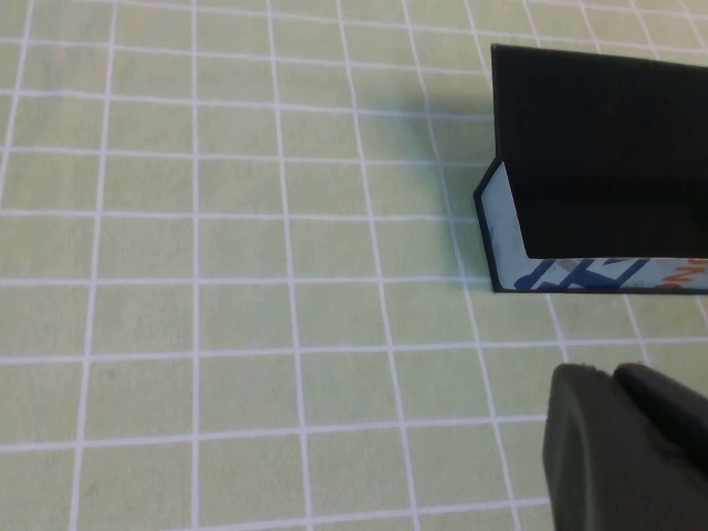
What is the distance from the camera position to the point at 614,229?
388 mm

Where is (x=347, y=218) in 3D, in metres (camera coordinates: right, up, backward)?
(-0.001, 0.032, -0.377)

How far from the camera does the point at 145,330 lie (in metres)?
0.322

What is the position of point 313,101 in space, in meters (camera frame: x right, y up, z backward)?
(-0.022, 0.109, -0.417)

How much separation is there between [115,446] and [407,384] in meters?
0.138

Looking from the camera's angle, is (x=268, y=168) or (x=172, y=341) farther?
(x=268, y=168)

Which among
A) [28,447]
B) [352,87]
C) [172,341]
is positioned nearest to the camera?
[28,447]

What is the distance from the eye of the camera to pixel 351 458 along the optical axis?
0.310 meters

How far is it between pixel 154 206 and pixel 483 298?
18.5cm

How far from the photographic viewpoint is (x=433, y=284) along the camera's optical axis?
0.366m

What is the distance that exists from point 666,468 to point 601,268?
0.294m

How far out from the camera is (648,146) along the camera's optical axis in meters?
0.374

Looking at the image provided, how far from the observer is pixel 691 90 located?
39.0 centimetres

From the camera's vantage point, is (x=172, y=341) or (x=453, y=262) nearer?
(x=172, y=341)

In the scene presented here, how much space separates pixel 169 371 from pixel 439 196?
0.186m

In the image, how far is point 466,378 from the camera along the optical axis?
341 mm

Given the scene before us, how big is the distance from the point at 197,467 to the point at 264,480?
30 millimetres

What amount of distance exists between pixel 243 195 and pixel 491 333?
0.155 metres

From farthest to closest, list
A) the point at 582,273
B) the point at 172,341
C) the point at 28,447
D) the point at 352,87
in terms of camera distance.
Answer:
the point at 352,87 > the point at 582,273 > the point at 172,341 > the point at 28,447

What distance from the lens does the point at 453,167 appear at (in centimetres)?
41.1

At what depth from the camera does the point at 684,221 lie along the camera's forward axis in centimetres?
39.9

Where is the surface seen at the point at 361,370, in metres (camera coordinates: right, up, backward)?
(0.006, -0.047, -0.333)

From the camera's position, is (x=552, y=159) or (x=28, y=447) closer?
(x=28, y=447)
